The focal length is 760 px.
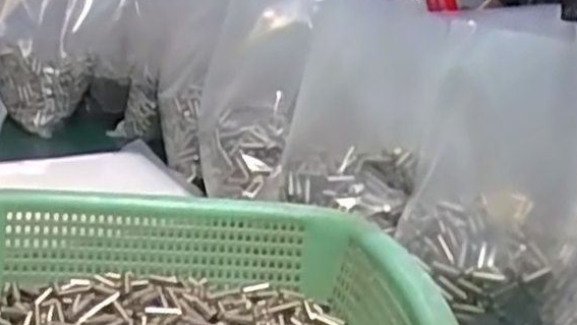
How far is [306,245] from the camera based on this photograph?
0.540m

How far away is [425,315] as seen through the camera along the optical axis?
0.402m

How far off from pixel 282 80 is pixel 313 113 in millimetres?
103

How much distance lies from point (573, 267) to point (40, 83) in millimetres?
626

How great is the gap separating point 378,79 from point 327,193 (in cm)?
9.8

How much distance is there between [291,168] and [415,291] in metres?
0.189

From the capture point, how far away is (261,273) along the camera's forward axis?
21.29 inches

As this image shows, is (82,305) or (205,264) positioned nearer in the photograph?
(82,305)

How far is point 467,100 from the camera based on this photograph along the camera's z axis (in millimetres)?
510

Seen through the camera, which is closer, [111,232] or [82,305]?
[82,305]

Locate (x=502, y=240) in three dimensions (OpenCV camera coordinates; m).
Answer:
(0.135, 0.050, 0.492)

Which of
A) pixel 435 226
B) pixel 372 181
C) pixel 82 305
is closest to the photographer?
pixel 82 305

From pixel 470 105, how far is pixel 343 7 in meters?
0.111

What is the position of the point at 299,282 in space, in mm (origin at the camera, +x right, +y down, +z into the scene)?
(8, 85, 544)

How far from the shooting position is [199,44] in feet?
2.446

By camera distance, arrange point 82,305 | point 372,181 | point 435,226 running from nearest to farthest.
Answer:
point 82,305, point 435,226, point 372,181

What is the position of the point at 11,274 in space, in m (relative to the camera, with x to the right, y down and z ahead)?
(-0.186, 0.075, 0.500)

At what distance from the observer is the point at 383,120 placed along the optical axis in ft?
2.026

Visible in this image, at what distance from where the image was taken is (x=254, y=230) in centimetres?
53.2

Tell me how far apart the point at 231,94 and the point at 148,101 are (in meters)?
0.178

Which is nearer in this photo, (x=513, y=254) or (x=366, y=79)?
(x=513, y=254)

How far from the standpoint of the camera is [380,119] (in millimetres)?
615

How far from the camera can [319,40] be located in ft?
1.870
